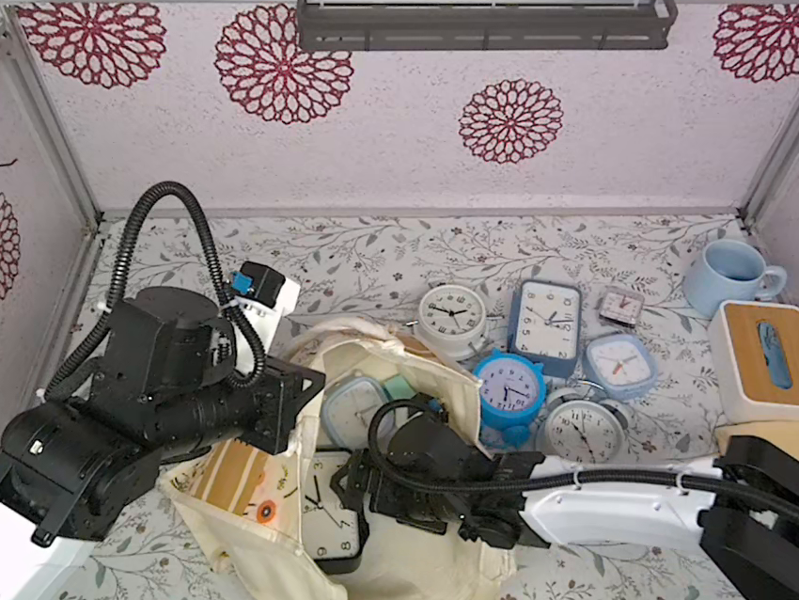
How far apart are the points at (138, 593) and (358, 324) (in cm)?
44.4
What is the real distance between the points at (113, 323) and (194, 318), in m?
0.05
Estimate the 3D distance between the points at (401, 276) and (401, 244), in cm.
7.0
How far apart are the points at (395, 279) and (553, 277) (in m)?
0.26
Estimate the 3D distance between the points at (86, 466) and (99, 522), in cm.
4.2
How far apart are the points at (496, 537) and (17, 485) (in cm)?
40.4
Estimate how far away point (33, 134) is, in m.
1.10
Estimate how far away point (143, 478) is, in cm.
46.1
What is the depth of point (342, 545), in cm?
83.0
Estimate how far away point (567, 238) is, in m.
1.21
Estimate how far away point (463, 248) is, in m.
1.19
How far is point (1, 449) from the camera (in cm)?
43.1
